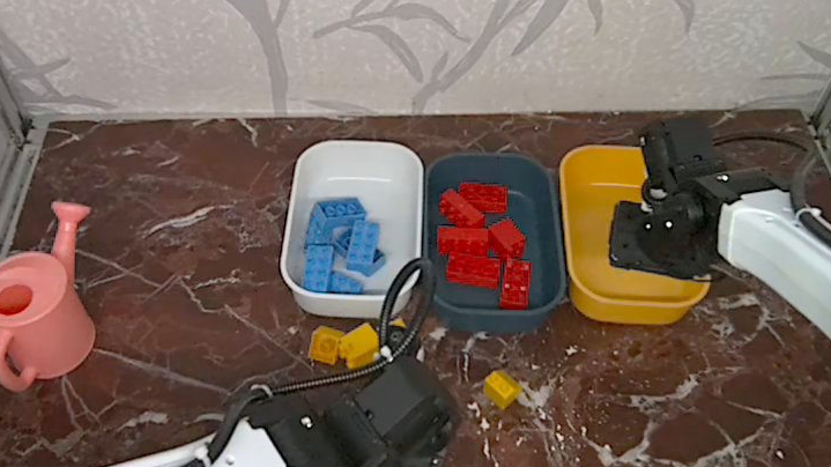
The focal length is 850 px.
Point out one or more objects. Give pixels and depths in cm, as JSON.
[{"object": "small red lego brick", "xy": [506, 238], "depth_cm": 106.1}, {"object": "teal rectangular container", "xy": [534, 187], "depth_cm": 109.1}, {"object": "pink watering can", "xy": [45, 331], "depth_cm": 89.1}]
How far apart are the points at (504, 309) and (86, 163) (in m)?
0.609
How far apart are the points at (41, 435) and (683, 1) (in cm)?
95.1
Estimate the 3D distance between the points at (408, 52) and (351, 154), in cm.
18.3
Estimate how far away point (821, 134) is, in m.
1.258
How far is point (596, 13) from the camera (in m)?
1.146
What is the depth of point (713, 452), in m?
0.920
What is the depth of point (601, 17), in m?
1.147
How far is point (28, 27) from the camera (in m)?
1.143
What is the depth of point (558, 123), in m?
1.236
